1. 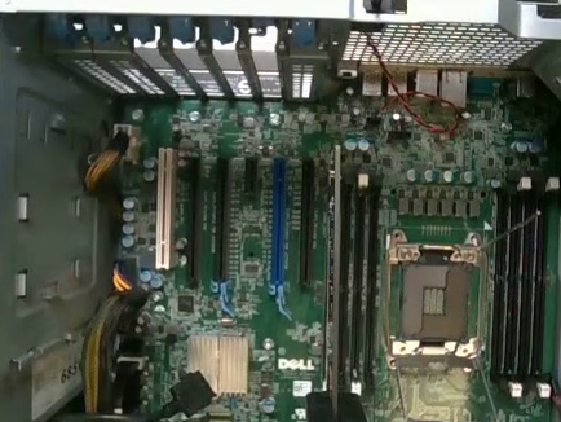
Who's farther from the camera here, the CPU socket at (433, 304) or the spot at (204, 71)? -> the CPU socket at (433, 304)
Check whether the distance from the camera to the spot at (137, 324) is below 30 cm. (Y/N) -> N
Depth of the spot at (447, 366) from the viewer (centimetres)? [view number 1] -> around 36.5 cm
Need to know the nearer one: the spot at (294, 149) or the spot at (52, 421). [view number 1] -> the spot at (52, 421)
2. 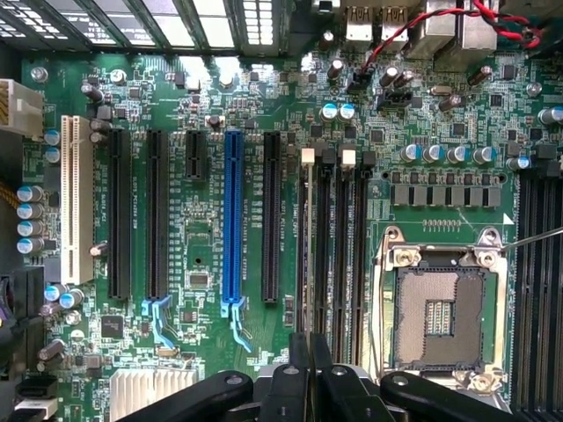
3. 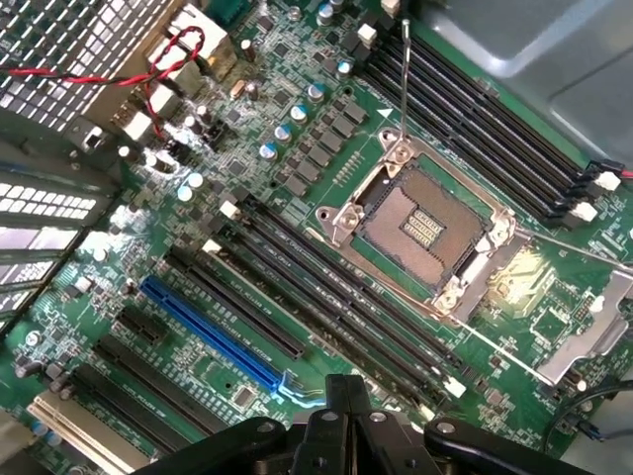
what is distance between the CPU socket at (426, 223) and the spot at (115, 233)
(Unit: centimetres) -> around 17.2 cm
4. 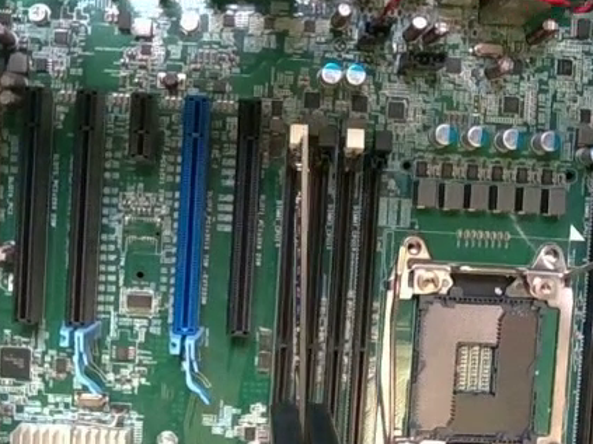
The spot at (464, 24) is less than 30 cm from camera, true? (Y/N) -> Y
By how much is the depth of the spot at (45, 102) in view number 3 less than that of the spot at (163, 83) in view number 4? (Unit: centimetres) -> 5.5 cm
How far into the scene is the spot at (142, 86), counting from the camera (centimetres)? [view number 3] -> around 19.8 cm
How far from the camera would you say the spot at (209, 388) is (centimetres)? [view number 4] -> around 21.9 cm
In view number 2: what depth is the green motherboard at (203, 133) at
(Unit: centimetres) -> around 18.5 cm
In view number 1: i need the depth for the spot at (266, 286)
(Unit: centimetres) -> around 37.7 cm
